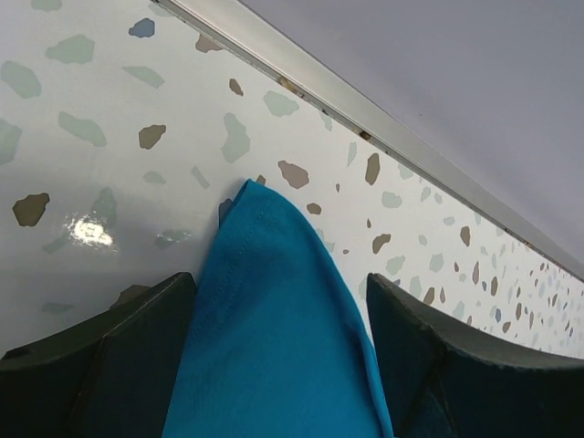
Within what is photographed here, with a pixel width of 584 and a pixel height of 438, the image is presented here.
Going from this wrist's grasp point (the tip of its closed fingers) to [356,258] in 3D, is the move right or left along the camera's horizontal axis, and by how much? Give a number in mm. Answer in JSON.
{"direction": "right", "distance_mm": 44}

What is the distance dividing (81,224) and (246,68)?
0.098 meters

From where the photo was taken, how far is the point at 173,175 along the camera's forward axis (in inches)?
5.79

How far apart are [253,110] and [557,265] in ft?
1.499

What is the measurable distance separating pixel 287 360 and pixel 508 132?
20.9 centimetres

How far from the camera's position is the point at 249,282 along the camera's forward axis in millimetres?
168

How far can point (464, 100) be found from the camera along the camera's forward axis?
21.8 centimetres

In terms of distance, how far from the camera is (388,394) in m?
0.115

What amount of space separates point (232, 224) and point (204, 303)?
0.121 feet

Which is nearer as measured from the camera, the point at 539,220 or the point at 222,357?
the point at 222,357

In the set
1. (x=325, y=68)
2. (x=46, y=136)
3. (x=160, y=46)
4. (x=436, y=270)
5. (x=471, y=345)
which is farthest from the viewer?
(x=436, y=270)

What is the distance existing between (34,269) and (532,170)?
0.333 m

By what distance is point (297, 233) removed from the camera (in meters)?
0.184

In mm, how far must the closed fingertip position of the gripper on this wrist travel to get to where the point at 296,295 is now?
40

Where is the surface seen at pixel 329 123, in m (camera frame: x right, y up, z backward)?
(0.018, 0.055, -0.198)

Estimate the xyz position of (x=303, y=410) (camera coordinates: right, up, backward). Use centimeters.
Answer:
(0.3, -10.2, -19.2)

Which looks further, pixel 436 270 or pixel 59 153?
pixel 436 270

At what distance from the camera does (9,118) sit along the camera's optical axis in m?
0.114

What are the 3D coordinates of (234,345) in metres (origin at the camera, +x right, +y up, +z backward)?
(-0.030, -0.057, -0.165)

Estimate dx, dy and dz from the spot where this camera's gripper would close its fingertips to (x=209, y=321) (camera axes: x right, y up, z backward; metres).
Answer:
(-0.031, -0.020, -0.010)

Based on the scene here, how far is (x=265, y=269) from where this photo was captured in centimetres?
17.3

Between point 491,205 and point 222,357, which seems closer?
point 222,357

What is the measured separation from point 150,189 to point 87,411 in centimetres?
8.8

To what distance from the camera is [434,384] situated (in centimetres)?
7.8

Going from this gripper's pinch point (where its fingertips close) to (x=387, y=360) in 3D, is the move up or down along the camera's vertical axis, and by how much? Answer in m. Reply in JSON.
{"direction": "down", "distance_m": 0.021}

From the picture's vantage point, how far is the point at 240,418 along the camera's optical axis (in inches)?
6.64

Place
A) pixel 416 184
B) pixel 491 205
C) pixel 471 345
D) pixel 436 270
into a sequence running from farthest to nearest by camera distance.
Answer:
pixel 491 205 → pixel 436 270 → pixel 416 184 → pixel 471 345
